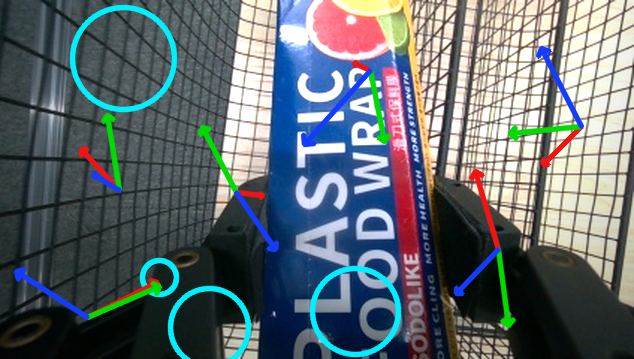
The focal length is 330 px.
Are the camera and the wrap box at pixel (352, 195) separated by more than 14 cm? nope
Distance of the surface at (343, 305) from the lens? 7.6 cm
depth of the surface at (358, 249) 8.0 cm
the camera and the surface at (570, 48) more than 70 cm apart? nope
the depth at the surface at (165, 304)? 5.5 cm
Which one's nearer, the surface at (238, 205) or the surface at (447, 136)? the surface at (238, 205)
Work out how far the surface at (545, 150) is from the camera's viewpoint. 15.4 cm
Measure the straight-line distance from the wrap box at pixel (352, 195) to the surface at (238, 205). 2.9 cm
